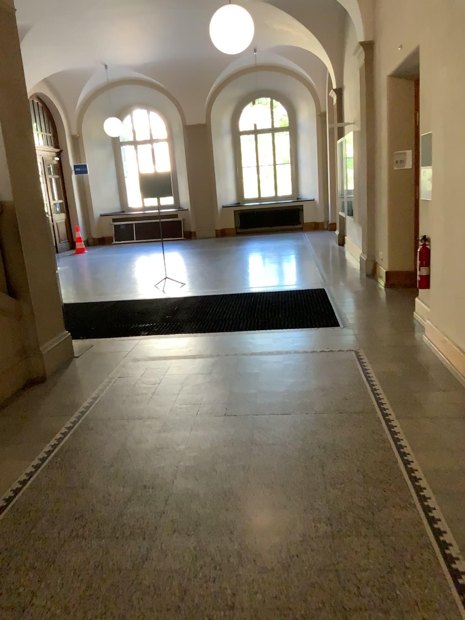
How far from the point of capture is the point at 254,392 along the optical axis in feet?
12.5

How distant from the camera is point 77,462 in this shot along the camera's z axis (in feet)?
9.82

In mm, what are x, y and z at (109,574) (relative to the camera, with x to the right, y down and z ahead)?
(-502, 1109, 2111)

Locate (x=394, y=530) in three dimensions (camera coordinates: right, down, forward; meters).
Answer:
(0.71, 0.99, 2.24)

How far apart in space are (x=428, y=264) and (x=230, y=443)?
2486mm

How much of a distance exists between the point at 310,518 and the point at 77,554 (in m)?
1.04

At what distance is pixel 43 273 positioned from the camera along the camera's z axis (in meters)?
4.57

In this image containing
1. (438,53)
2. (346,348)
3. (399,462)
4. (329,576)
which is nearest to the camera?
(329,576)

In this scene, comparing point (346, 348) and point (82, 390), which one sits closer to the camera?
point (82, 390)

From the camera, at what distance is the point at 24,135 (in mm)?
4227

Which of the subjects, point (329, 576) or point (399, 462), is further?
point (399, 462)

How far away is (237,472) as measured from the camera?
9.15ft

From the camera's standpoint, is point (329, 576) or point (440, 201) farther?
point (440, 201)

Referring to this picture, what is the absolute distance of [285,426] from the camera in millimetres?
3260

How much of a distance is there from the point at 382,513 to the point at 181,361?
2.56 meters

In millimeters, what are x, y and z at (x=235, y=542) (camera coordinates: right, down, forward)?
(15, 1042, 2244)

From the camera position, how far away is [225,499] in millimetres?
2559

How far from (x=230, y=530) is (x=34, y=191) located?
324 cm

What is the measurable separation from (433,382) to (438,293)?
33.0 inches

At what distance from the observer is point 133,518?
245 centimetres

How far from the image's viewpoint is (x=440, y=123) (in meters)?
3.92

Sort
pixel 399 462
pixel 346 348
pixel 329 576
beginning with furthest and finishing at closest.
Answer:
1. pixel 346 348
2. pixel 399 462
3. pixel 329 576

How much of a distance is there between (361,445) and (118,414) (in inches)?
65.5
